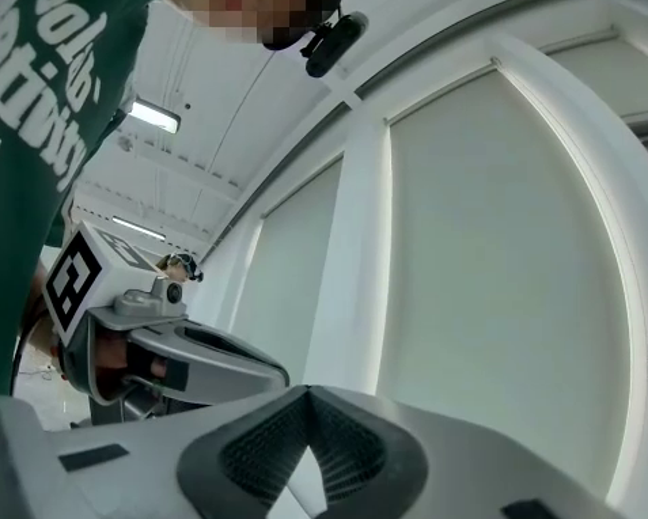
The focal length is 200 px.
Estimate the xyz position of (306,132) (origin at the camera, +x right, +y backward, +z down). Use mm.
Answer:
(-120, -1399, -935)

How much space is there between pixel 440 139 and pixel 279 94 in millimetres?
1167

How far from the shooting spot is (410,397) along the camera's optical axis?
513mm

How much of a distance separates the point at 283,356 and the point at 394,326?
625mm

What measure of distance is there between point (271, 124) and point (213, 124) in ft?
1.706

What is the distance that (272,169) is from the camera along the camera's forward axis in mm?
1753

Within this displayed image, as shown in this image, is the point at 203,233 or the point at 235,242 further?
the point at 203,233

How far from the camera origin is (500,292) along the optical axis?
1.496 ft

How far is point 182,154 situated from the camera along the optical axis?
1776 millimetres

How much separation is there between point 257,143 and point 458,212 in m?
1.714

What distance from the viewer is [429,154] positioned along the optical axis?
2.642 feet

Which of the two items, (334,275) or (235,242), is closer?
(334,275)

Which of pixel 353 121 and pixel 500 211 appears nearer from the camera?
pixel 500 211

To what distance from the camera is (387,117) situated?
1.071 metres

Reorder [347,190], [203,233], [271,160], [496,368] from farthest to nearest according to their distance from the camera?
[203,233] > [271,160] > [347,190] > [496,368]

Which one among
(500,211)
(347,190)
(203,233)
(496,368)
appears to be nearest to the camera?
(496,368)

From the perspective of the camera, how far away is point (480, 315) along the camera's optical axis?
476 millimetres

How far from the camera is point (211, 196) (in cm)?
232.9

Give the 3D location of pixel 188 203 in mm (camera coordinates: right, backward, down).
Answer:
(-1841, -2473, -809)

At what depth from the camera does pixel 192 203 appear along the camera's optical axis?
247.2 centimetres

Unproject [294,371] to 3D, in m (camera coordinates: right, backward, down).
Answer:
(-0.139, -0.883, 0.531)

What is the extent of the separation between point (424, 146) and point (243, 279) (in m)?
1.716

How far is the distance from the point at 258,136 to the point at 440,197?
62.18 inches
